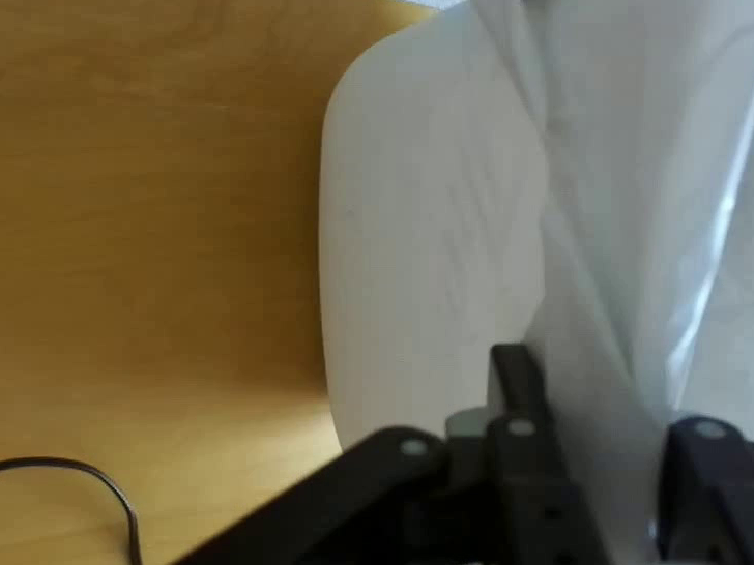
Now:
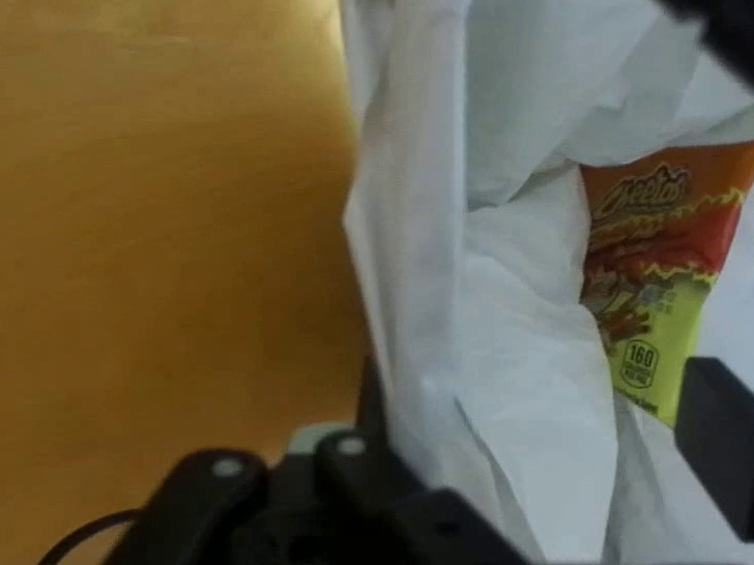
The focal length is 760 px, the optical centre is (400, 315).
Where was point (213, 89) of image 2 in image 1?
[242, 148]
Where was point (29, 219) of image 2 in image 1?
[48, 225]
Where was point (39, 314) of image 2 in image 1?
[40, 294]
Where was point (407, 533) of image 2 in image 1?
on the gripper
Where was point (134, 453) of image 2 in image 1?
[94, 414]
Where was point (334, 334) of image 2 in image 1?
[318, 366]
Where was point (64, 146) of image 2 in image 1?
[92, 176]
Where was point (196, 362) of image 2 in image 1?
[169, 359]
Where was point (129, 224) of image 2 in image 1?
[135, 241]
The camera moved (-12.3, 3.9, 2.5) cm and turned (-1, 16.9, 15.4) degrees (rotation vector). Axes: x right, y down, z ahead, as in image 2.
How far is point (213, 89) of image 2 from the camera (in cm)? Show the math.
Match in image 1: (242, 148)
Lens distortion: small
With the camera's turn undone = (242, 148) rotated by (1, -16.9, -15.4) degrees = (-62, 199)
Disparity in x = -62 − 213 = -275 px
Pixels from centre = -62 − 400 = -462 px
Depth = (focal length × move right − pixels from centre × move ahead) / disparity = (760 × (-12.3) − (-462) × 2.5) / (-275) = (-9348 − (-1155)) / (-275) = -8193 / (-275) = 29.8 cm
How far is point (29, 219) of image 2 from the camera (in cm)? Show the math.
Match in image 1: (48, 225)
Lens distortion: small
With the camera's turn undone = (48, 225) rotated by (1, -16.9, -15.4) degrees = (-294, 343)
Disparity in x = -294 − 29 = -323 px
Pixels from centre = -294 − 400 = -694 px
Depth = (focal length × move right − pixels from centre × move ahead) / disparity = (760 × (-12.3) − (-694) × 2.5) / (-323) = (-9348 − (-1735)) / (-323) = -7613 / (-323) = 23.6 cm
